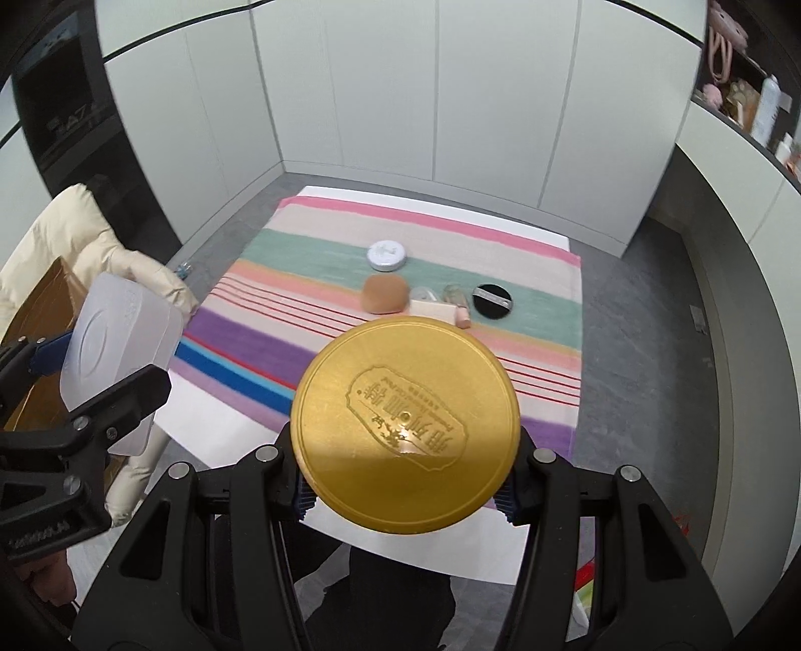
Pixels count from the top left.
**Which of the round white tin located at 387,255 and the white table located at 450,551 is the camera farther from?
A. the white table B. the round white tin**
B

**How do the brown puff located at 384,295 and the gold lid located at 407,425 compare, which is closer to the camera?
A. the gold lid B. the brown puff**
A

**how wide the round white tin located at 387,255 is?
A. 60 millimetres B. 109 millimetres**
A

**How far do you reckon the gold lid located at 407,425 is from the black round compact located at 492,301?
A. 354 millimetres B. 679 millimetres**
A

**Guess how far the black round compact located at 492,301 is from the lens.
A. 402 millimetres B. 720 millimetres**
A

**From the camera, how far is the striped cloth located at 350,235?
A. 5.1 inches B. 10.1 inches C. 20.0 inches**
C

